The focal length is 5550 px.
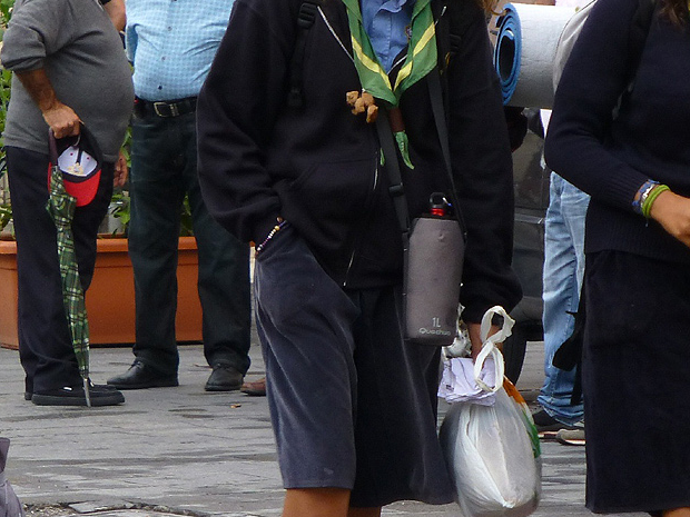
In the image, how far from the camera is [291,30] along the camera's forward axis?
11.2m

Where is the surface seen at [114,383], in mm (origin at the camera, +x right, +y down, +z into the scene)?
(-972, 525, 23346)

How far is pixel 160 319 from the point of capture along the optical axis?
76.5 feet

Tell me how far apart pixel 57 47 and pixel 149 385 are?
83.9 inches

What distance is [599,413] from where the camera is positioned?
11123 millimetres

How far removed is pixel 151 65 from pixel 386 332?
38.7 feet

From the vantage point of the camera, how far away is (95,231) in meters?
22.7

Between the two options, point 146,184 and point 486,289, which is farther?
point 146,184

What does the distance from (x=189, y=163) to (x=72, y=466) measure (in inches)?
152

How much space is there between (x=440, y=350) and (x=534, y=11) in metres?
3.52

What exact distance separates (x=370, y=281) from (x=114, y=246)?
1395 centimetres

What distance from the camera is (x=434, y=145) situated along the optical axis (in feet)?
37.4

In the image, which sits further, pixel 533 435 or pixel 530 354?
pixel 530 354

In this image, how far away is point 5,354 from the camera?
25744 mm

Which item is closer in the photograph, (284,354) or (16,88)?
(284,354)

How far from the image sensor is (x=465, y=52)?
450 inches

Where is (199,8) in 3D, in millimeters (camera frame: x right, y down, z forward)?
(-604, -1041, 23058)

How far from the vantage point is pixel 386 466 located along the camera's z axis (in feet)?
36.9

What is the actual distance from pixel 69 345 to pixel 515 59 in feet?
26.9

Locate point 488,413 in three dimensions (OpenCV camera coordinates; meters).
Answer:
(0.29, 0.32, 11.34)

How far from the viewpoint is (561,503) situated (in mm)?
18293
